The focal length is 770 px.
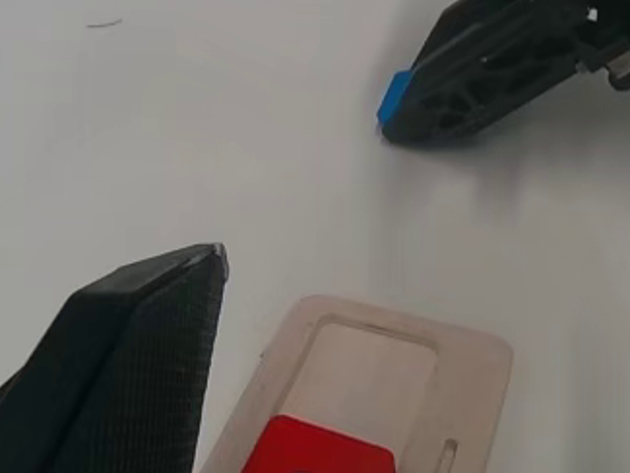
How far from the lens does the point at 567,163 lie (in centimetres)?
23.9

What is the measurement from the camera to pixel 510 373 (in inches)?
7.41

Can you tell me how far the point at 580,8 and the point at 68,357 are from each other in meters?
0.176

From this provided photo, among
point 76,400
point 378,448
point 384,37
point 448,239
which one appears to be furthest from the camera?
point 384,37

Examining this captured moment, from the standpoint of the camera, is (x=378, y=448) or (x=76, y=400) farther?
(x=378, y=448)

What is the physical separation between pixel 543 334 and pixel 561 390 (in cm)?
1.7

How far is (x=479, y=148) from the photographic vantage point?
24.7 centimetres

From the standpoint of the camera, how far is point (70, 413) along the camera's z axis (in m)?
0.067

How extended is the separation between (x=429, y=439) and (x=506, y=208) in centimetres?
8.4

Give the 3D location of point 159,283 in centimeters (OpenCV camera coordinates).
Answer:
(-1.6, 0.5, 8.6)

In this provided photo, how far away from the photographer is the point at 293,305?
8.19 inches

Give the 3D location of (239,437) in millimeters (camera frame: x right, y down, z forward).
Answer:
(-16, 44, 174)

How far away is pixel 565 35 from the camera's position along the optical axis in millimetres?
210

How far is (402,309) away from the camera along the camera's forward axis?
0.672 feet

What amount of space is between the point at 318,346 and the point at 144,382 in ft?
0.395

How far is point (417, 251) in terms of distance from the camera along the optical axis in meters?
0.219

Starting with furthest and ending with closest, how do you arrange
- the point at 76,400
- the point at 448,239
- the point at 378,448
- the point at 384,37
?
the point at 384,37
the point at 448,239
the point at 378,448
the point at 76,400

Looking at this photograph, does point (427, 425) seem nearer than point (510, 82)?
Yes

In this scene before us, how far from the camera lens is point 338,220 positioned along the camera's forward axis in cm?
23.1

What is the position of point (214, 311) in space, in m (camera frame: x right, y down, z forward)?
(-0.013, 0.010, 0.106)

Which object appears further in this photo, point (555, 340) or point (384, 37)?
point (384, 37)
